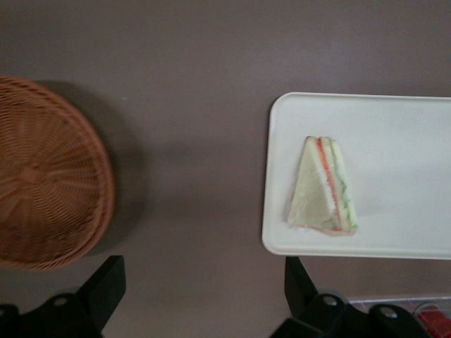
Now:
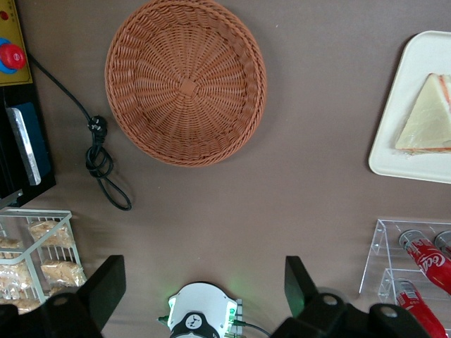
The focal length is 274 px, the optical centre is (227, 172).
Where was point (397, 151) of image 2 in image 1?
[292, 226]
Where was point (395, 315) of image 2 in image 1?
on the gripper
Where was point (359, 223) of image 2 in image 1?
[271, 309]
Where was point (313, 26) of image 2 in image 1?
[165, 95]
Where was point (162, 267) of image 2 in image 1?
out of view
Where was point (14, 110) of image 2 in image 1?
out of view
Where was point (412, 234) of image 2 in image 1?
hidden
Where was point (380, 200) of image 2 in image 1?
hidden
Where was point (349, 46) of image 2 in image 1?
[211, 114]
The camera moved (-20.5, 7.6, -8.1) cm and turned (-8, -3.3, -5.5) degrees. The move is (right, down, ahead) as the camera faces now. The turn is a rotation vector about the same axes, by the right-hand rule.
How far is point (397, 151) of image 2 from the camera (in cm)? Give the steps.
In image 1: (292, 226)
Lens distortion: small
With the camera's turn undone = (292, 226) rotated by (8, 3.3, 5.5) degrees = (304, 194)
Parallax in x = 304 - 397 = -93 px
Pixels from centre = 304 - 227 = 77 px
Depth = (focal length * move right - pixels from centre * move ahead) / parallax = (274 * (-20.5) - 77 * (-8.1)) / (-93) = (-5617 - (-623.7)) / (-93) = -4993.3 / (-93) = 53.7 cm
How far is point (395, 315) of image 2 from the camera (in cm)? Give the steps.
In image 1: it moves with the camera, so can't triangulate
Estimated depth ≈ 9.3 cm
